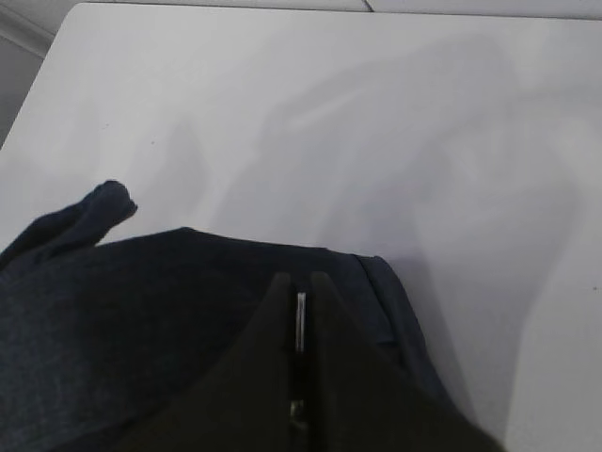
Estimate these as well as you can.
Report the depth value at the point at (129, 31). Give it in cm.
56.2 centimeters
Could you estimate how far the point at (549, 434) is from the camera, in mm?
211 millimeters
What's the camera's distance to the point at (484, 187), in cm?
26.1 centimeters
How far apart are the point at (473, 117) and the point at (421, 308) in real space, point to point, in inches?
4.6 inches
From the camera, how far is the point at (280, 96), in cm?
38.2 centimeters
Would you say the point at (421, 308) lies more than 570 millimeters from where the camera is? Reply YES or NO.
NO
